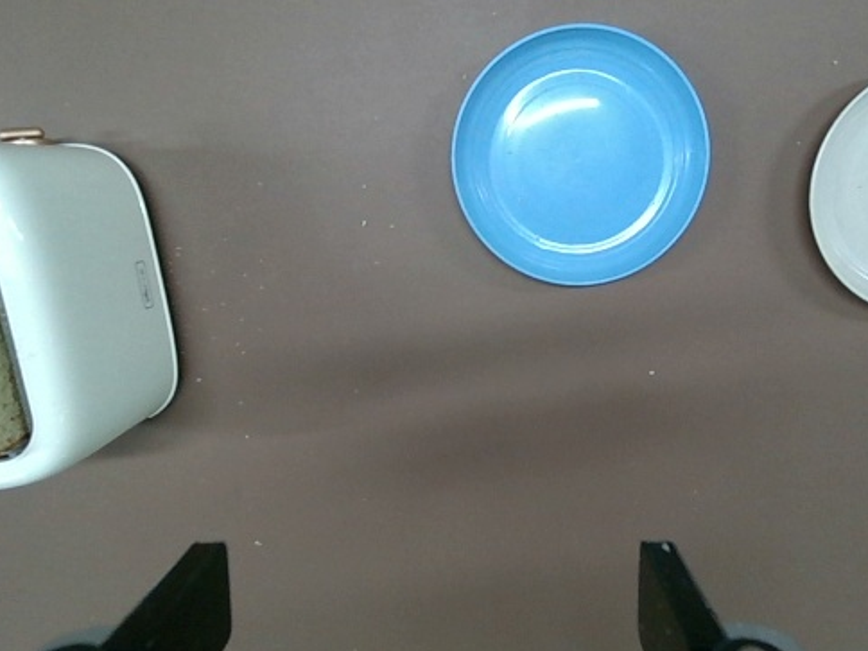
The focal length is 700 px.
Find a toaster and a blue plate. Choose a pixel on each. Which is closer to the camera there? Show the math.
Toaster: pixel (47, 214), depth ~ 44.1 cm
Blue plate: pixel (580, 146), depth ~ 55.1 cm
Comparison: 44.1 < 55.1
Closer: toaster
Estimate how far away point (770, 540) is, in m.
0.609
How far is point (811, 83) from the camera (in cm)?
54.5
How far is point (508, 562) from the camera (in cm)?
61.9
